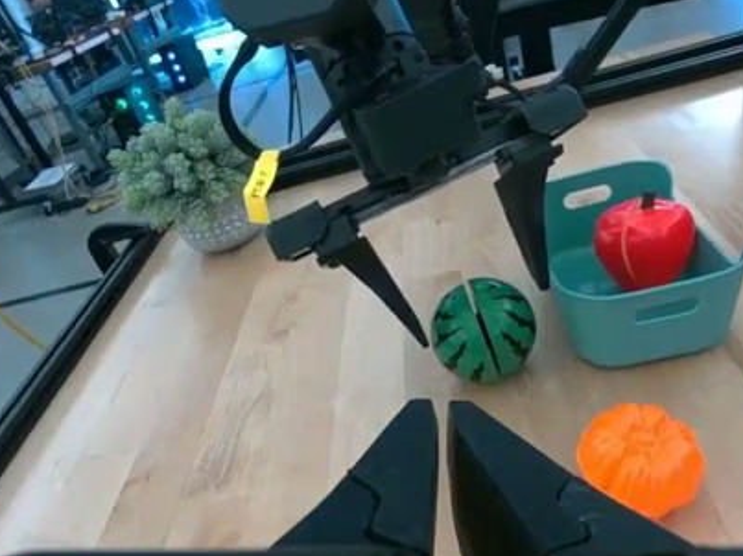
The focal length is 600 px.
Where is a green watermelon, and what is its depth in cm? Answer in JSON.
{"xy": [485, 323], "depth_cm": 33.7}
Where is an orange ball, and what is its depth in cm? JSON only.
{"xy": [640, 459], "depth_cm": 25.2}
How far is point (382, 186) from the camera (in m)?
0.322
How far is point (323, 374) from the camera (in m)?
0.421
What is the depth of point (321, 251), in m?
0.312
